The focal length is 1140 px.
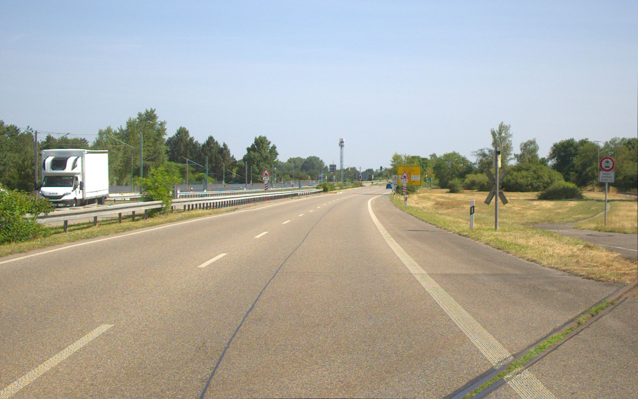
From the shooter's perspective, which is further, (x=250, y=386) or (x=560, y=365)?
(x=560, y=365)

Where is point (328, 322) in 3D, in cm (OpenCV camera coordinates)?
(11, 126, 1139)

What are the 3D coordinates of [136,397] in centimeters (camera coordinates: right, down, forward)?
(-120, 133, 755)

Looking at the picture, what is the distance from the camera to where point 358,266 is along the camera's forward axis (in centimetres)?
1845

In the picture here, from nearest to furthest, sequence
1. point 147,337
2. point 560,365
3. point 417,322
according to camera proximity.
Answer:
1. point 560,365
2. point 147,337
3. point 417,322

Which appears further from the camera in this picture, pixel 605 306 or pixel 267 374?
pixel 605 306

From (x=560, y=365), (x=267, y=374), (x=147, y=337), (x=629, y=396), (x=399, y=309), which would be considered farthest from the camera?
(x=399, y=309)

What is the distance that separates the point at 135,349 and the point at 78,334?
1105mm

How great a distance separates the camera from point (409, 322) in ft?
37.7

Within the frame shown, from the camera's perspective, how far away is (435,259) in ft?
67.3

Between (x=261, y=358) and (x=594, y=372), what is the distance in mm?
2598

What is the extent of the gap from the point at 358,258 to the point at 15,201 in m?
10.7

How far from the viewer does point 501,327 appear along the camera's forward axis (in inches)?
439

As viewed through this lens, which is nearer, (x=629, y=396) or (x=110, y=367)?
(x=629, y=396)

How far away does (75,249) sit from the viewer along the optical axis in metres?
22.3

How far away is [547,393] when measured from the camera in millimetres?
7795

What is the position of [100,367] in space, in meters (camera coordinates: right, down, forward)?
(-1.63, 1.29, 8.60)

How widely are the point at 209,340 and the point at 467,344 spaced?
2294 millimetres

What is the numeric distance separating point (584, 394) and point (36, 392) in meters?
3.72

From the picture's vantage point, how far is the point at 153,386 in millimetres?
7909

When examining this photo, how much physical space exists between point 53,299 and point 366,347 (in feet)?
16.5

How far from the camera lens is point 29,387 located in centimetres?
787

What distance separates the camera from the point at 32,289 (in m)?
14.3
